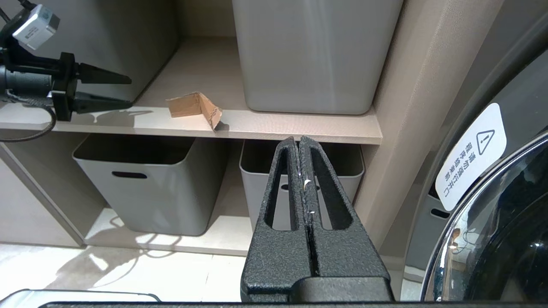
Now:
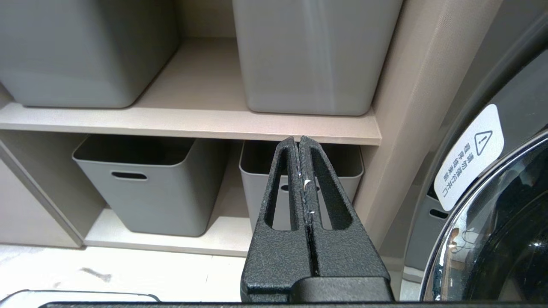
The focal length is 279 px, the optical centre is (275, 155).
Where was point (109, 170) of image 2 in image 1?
[109, 169]
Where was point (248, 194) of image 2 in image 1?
[248, 193]
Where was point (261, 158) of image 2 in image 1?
[261, 158]
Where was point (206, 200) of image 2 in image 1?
[207, 200]
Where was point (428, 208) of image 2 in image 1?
[429, 207]
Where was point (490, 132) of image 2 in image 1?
[493, 132]
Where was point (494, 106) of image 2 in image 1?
[496, 105]
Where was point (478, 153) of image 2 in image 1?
[480, 152]
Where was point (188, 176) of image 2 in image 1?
[188, 175]
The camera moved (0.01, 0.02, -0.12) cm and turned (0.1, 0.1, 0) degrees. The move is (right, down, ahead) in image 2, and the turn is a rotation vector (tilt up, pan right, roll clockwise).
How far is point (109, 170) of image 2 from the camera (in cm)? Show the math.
Match in image 1: (109, 169)
Lens distortion: small
Corrected for the turn = (109, 169) rotated by (-0.1, -0.1, 0) degrees = (108, 170)
Disparity in x = 108 - 109 = -1 px, too small to triangulate
Estimated depth ≈ 59.9 cm
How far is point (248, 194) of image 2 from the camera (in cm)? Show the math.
Match in image 1: (248, 193)
Lens distortion: small
Corrected for the turn = (248, 193) rotated by (-0.1, -0.1, 0) degrees = (248, 194)
Disparity in x = 248 - 248 = 0 px, too small to triangulate
Estimated depth ≈ 61.1 cm
